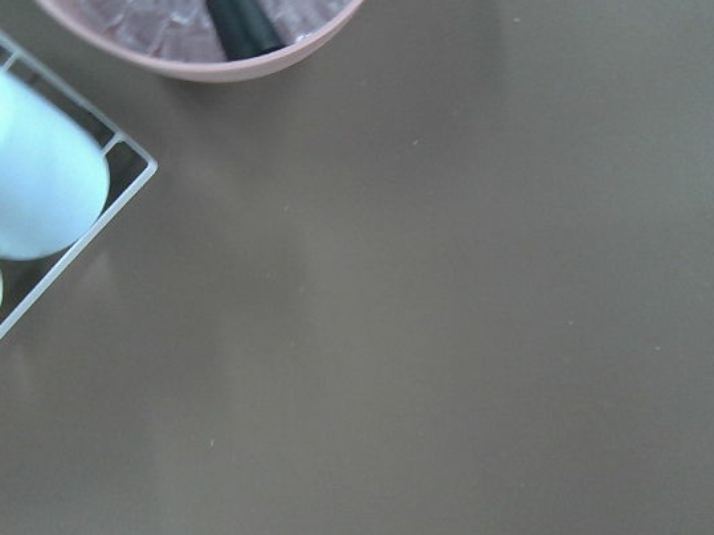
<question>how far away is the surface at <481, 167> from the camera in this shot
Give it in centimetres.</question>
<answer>39.2</answer>
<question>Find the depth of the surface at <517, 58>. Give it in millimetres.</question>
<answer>394</answer>
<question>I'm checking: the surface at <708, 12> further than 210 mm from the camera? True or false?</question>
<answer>true</answer>
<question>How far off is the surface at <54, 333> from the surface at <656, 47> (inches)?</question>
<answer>16.4</answer>
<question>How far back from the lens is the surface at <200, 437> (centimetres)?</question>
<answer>37.4</answer>
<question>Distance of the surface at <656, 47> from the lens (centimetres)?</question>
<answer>40.3</answer>
